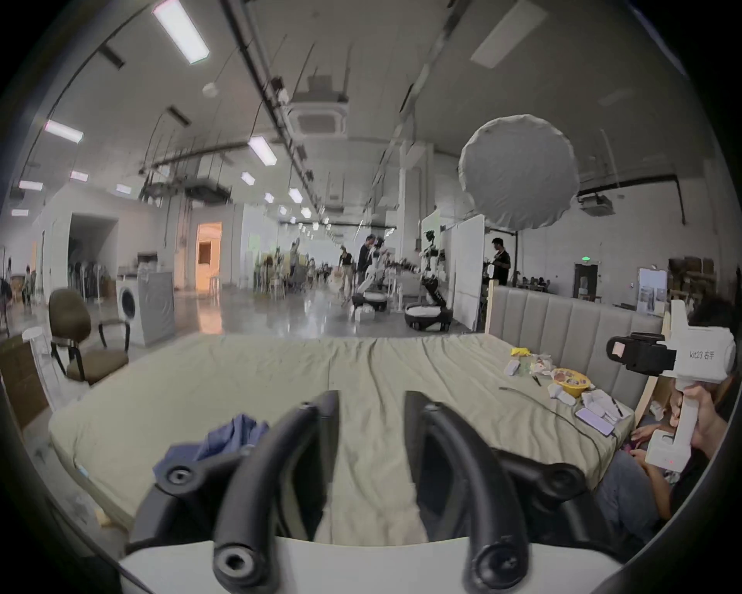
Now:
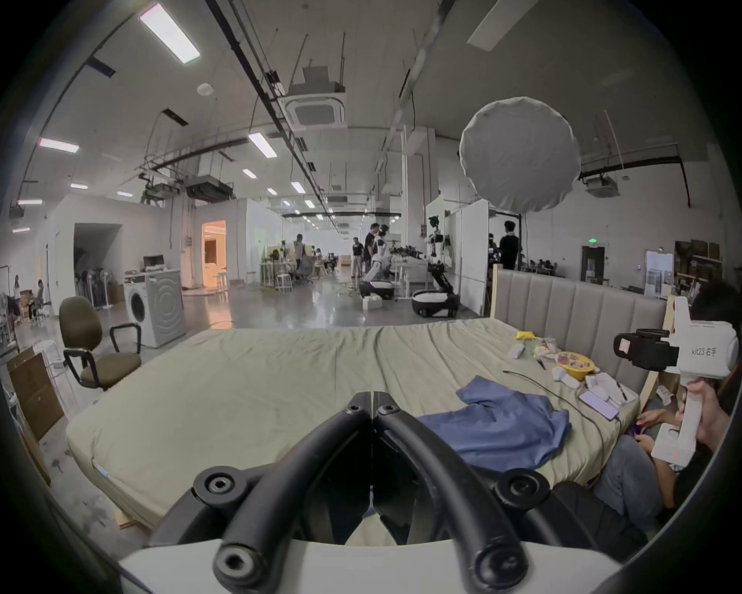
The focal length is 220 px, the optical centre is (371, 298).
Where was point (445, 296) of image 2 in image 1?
[438, 310]
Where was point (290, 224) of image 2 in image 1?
[285, 231]
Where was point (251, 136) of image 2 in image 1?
[251, 141]
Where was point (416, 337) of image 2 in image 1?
[411, 350]
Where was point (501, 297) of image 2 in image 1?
[496, 313]
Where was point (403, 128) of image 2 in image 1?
[403, 142]
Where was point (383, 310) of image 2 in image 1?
[375, 322]
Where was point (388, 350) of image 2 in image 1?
[382, 362]
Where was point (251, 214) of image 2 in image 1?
[247, 219]
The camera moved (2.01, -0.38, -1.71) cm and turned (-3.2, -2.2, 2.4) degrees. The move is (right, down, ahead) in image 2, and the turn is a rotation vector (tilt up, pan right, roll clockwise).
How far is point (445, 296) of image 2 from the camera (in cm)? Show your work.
In image 1: (438, 310)
Lens distortion: small
Without the rotation = (438, 310) rotated by (3.2, 2.2, -2.4) degrees = (447, 295)
Parallax in x = 447 - 445 = 2 px, too small to triangulate
Estimated depth: about 310.6 cm
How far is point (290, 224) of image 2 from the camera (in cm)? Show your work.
In image 1: (285, 231)
Lens distortion: small
Without the rotation = (285, 231) rotated by (3.2, 2.2, -2.4) degrees = (290, 222)
Parallax in y = 222 - 224 = -2 px, too small to triangulate
Estimated depth: about 705.7 cm
